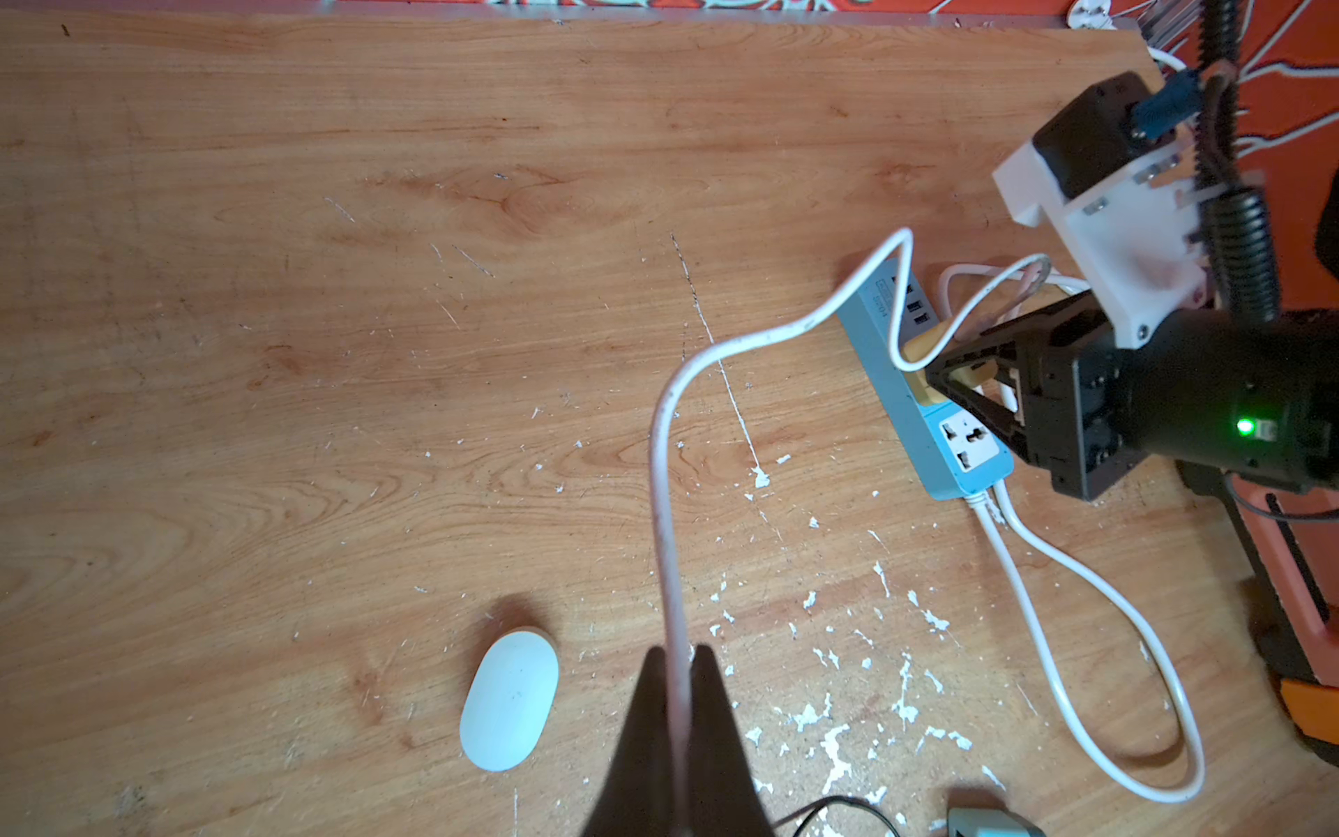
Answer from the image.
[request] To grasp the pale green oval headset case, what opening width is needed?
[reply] about 41 millimeters
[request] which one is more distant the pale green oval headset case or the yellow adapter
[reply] the yellow adapter
